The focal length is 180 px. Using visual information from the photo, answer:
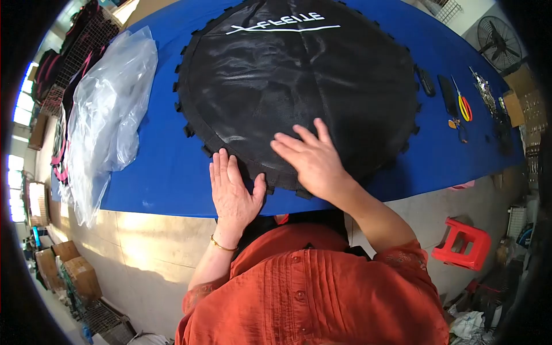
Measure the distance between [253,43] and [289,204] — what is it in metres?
0.457

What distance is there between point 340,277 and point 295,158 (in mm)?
221

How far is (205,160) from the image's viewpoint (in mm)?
376

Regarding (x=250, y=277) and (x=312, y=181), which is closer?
(x=250, y=277)

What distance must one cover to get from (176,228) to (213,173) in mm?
1090

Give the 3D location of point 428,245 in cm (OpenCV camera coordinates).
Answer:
(151.2, 77.0, 123.7)

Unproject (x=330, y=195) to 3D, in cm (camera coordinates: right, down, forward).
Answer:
(8.6, 4.3, 30.8)

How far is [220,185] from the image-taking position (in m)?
0.344

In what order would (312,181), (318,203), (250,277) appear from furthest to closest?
(318,203)
(312,181)
(250,277)

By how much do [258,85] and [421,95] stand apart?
496 millimetres

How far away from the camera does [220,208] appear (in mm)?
340

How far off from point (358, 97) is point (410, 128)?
0.565 feet

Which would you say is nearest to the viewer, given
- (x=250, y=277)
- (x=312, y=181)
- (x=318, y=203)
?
(x=250, y=277)

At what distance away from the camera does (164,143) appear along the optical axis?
37.6cm

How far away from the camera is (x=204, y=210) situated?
1.252 feet

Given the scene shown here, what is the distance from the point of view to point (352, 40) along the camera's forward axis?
1.356 feet

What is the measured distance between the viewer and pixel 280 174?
0.373 meters

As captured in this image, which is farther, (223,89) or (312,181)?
(223,89)

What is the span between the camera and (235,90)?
0.391 meters

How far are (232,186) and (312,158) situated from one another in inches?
6.31

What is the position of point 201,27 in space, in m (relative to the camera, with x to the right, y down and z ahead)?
(-0.279, -0.493, 0.408)

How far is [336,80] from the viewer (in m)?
0.403
